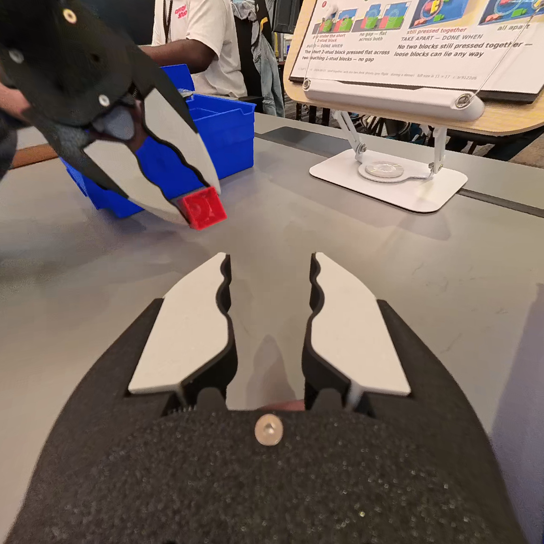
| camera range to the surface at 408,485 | 42 mm |
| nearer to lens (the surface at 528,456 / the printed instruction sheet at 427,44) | the surface at 528,456 |
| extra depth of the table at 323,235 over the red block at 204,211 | 79 mm |
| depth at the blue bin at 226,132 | 380 mm |
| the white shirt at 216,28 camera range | 941 mm |
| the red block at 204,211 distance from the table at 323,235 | 153 mm |
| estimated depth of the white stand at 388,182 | 373 mm |
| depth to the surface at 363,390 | 61 mm |
